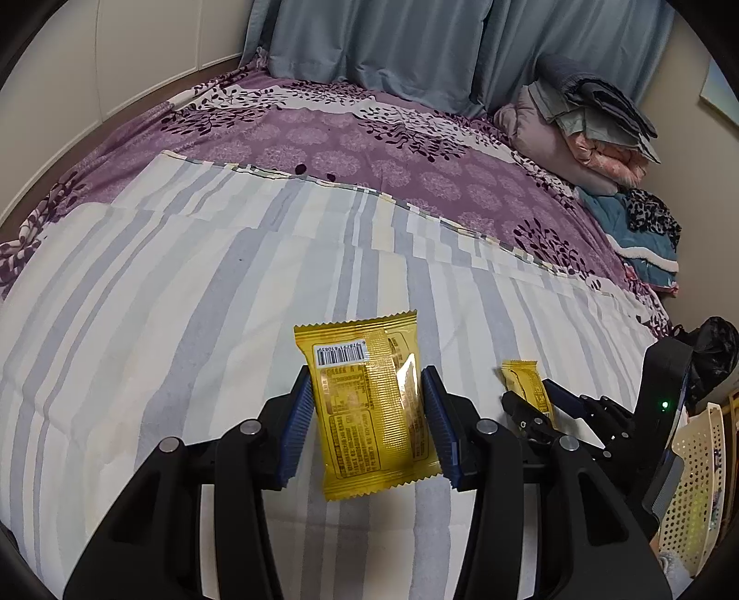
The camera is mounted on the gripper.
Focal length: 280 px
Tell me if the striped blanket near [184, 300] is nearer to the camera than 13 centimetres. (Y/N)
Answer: N
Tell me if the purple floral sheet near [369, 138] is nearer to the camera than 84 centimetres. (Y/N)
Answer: Y
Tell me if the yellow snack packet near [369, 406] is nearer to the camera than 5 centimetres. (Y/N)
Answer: N
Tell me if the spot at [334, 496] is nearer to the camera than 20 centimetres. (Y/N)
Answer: Y
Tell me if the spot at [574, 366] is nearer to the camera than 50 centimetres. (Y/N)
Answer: Y
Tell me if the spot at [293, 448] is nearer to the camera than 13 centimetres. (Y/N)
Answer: Y
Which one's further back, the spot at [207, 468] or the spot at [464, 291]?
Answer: the spot at [464, 291]
